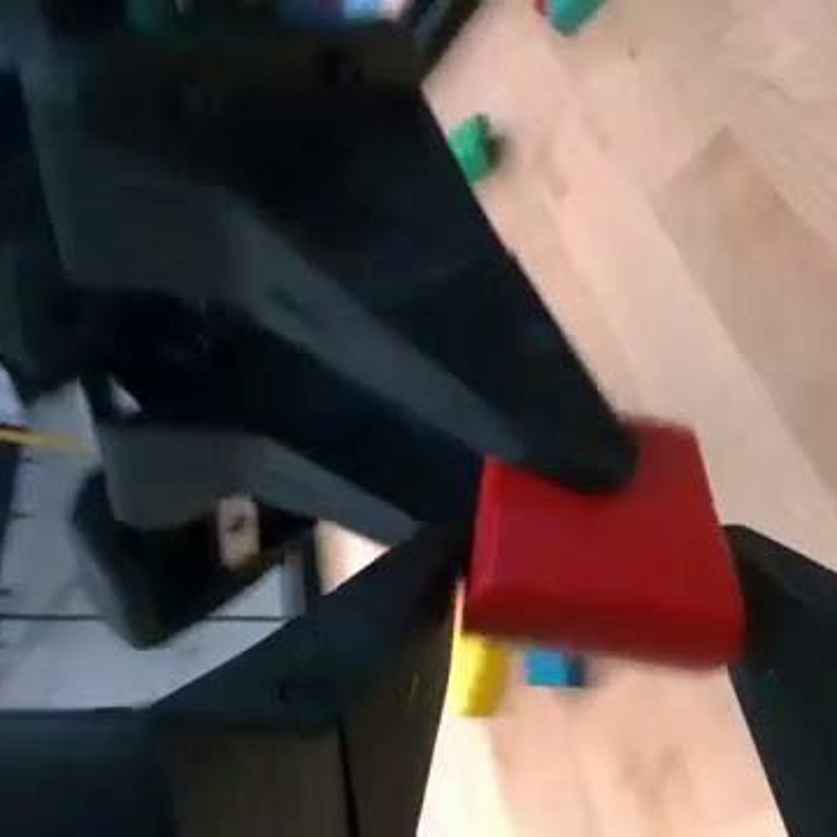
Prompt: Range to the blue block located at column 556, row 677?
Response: 12.0 in

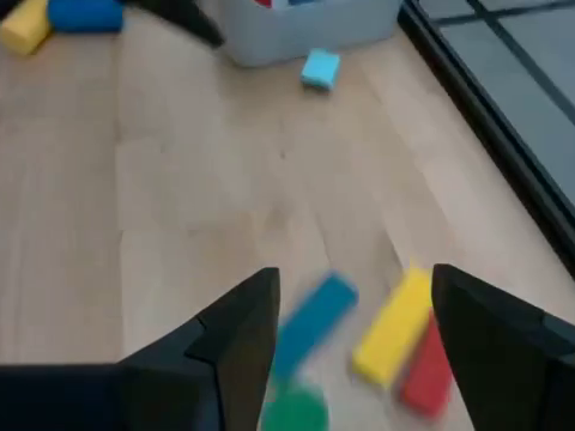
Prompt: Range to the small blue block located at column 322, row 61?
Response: 14.4 in

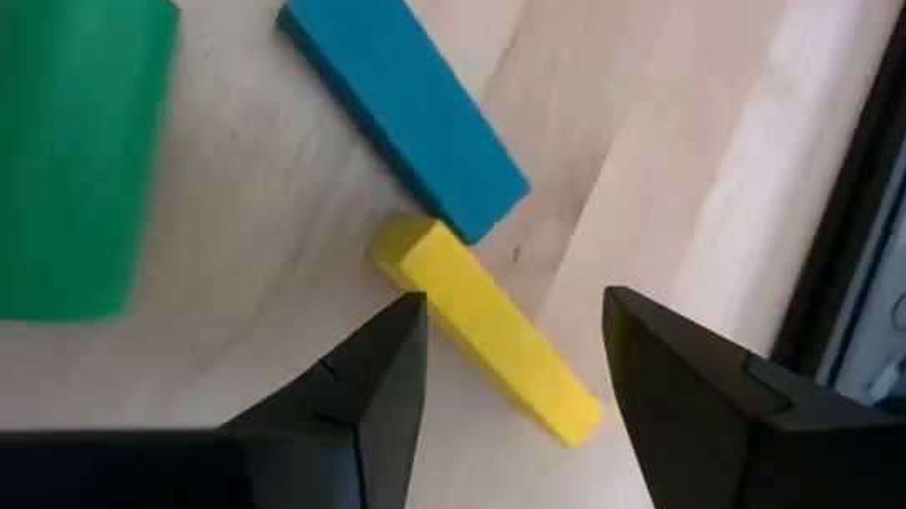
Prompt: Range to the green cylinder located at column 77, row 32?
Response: 3.5 in

